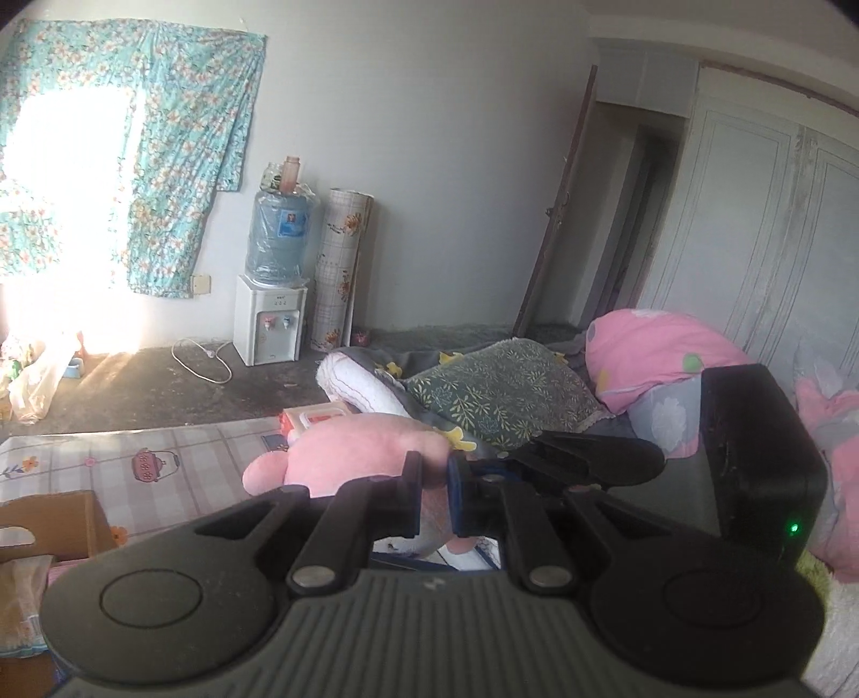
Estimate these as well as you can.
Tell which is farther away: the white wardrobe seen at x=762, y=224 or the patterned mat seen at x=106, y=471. the white wardrobe
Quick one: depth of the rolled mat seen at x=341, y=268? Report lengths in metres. roughly 1.790 metres
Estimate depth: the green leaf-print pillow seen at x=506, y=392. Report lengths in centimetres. roughly 62.5 centimetres
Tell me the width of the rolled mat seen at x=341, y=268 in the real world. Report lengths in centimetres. roughly 19.2 centimetres
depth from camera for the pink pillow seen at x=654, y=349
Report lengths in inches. roughly 31.1 inches
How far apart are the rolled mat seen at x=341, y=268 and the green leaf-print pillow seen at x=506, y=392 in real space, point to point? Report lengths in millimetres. roughly 1380 millimetres
